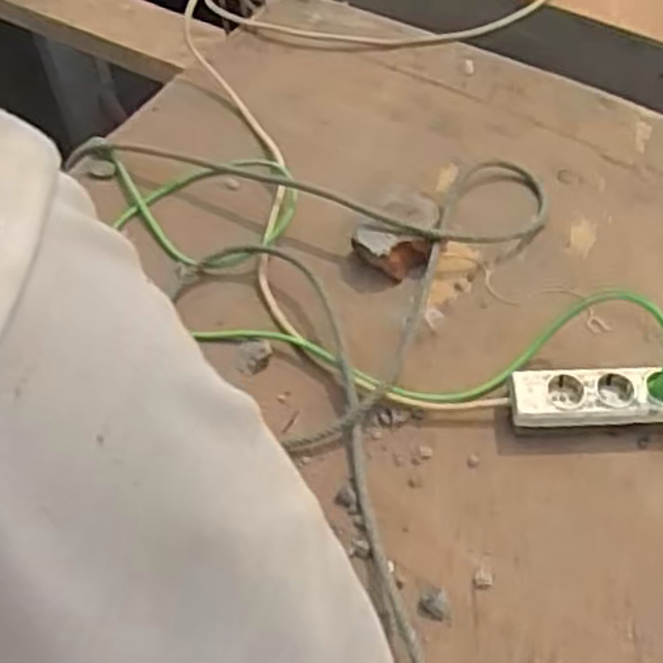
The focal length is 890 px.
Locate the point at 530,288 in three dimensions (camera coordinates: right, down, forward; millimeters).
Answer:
(233, -50, 1029)

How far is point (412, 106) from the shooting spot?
121.4cm

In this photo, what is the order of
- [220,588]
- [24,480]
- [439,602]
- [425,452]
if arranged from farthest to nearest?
[425,452] → [439,602] → [220,588] → [24,480]

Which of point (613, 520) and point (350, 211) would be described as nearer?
point (613, 520)

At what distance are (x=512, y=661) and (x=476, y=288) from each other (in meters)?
0.41

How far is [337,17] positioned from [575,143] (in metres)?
0.42

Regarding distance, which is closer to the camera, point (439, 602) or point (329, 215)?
point (439, 602)

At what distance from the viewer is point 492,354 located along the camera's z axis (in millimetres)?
992

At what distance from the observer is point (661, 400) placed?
0.90 meters

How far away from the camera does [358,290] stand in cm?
105.6

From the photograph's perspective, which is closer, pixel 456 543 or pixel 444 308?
pixel 456 543

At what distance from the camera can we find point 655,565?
844 mm

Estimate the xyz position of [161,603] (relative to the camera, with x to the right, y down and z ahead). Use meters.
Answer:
(-0.031, 0.050, 0.173)

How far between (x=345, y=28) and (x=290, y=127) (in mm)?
189

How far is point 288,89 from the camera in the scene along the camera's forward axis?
49.91 inches

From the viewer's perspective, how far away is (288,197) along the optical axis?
3.565 ft

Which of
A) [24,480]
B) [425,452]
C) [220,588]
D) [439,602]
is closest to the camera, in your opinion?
[24,480]

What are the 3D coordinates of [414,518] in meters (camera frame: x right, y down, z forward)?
(0.084, 0.183, 0.899)

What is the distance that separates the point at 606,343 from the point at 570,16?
0.59 m

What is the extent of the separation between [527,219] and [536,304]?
4.50 inches

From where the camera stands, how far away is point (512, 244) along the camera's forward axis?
104.9cm

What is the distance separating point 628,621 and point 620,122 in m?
0.66

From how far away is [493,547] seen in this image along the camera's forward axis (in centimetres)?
87.3
